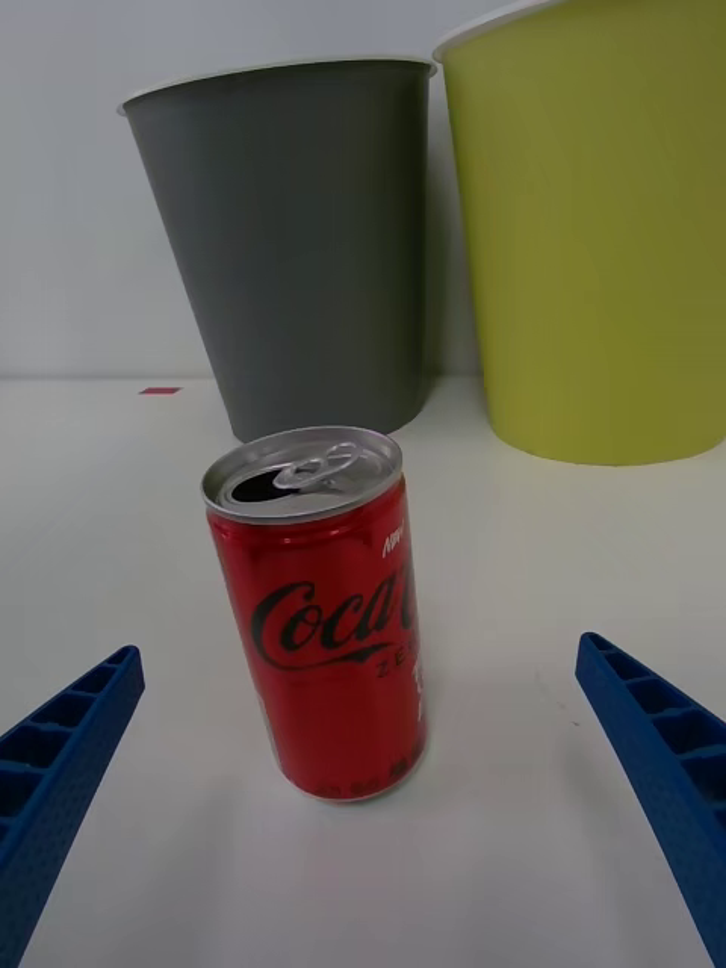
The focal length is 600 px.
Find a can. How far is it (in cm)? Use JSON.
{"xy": [313, 552], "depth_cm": 13.4}
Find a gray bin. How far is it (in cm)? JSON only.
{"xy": [295, 233], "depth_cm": 34.9}
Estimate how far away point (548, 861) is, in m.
0.157
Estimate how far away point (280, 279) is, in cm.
36.4
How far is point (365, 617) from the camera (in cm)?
14.6
